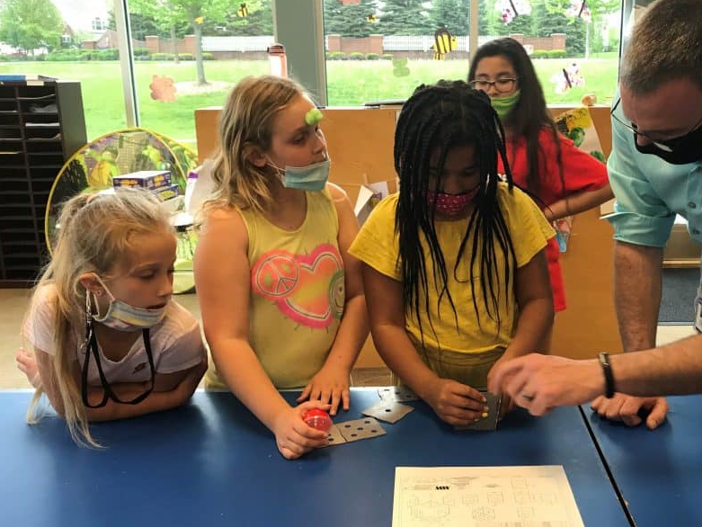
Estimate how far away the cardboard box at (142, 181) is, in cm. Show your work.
Edges: (112, 179), (172, 180)
Real size ~ 32.5 cm
Size in pixels = sqrt((172 - 112)**2 + (180 - 179)**2) = 60 px
Focal length ~ 700 px
Distance from the camera = focal length * real size / size in pixels = 700 * 32.5 / 60 = 379.2 cm
